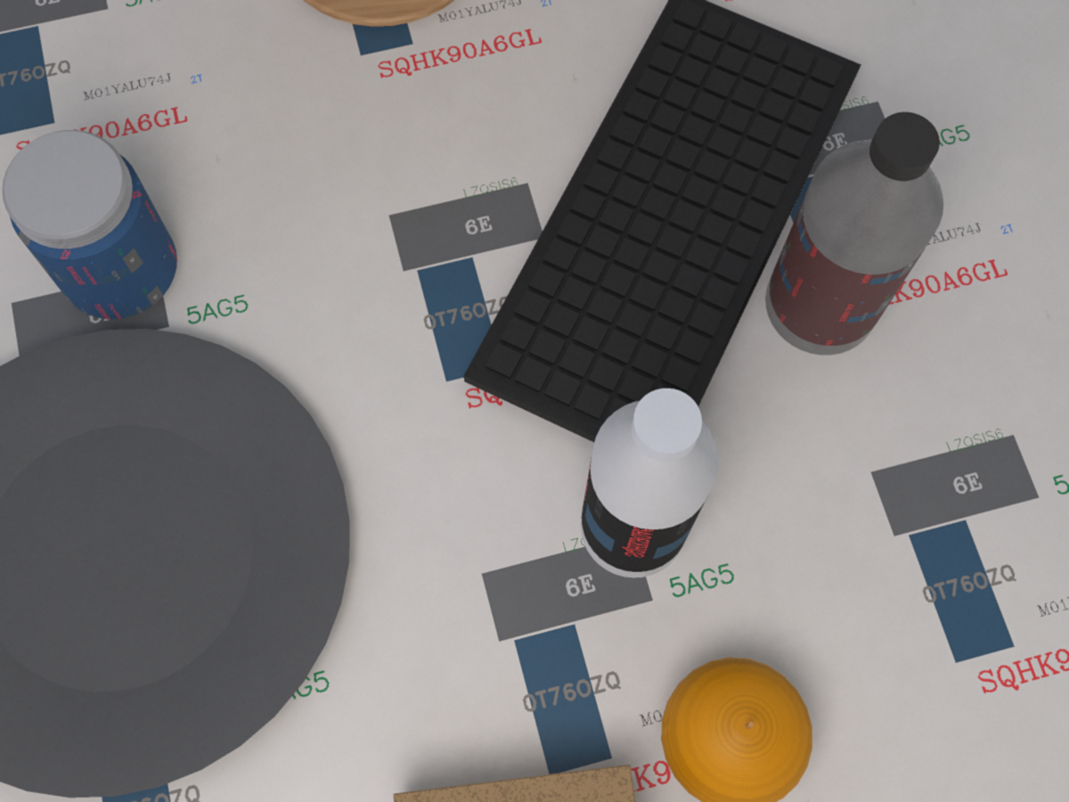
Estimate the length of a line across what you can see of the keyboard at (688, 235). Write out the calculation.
Physical size ≈ 13.0 cm
Edges: (571, 179), (763, 271)
Size in the image = √((763 - 571)² + (271 - 179)²) = 213 px
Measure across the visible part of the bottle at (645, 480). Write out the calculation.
Physical size ≈ 5.7 cm
Edges: (592, 454), (700, 508)
Size in the image = √((700 - 592)² + (508 - 454)²) = 121 px
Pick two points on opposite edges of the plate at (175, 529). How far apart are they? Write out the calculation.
Physical size ≈ 25.2 cm
Edges: (175, 332), (175, 780)
Size in the image = 780 - 332 = 448 px
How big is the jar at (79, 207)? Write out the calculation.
Physical size ≈ 11.8 cm
Edges: (29, 142), (154, 303)
Size in the image = √((154 - 29)² + (303 - 142)²) = 204 px
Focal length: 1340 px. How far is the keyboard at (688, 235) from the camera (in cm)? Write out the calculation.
Depth = focal length × physical size / size in the image = 1340 × 13.0 / 213 = 81.8 cm
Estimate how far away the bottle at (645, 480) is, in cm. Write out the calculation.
Depth = focal length × physical size / size in the image = 1340 × 5.7 / 121 = 63.1 cm
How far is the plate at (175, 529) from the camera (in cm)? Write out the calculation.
Depth = focal length × physical size / size in the image = 1340 × 25.2 / 448 = 75.4 cm
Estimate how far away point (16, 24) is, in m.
0.87
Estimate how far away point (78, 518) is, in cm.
75.6
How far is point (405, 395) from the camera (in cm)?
78.7
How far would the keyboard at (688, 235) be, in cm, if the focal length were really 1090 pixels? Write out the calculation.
Depth = focal length × physical size / size in the image = 1090 × 13.0 / 213 = 66.5 cm
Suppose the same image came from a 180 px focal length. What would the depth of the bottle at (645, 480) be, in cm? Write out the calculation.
Depth = focal length × physical size / size in the image = 180 × 5.7 / 121 = 8.5 cm
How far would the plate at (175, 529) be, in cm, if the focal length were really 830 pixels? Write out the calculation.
Depth = focal length × physical size / size in the image = 830 × 25.2 / 448 = 46.7 cm
